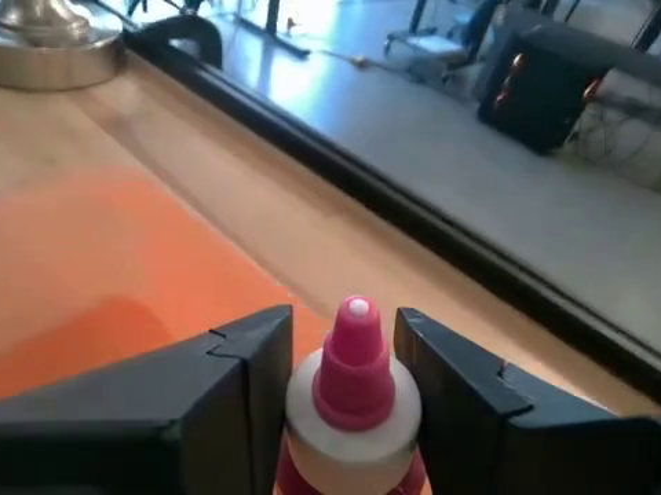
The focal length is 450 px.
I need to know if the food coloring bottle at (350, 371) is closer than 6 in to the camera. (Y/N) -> Y
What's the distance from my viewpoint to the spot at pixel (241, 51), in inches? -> 107.7 in
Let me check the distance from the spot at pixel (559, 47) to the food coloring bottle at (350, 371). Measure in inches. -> 104.7 in
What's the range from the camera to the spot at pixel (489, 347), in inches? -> 9.5 in
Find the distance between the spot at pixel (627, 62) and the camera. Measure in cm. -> 230.6 cm
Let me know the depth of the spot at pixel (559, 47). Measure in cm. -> 226.2 cm
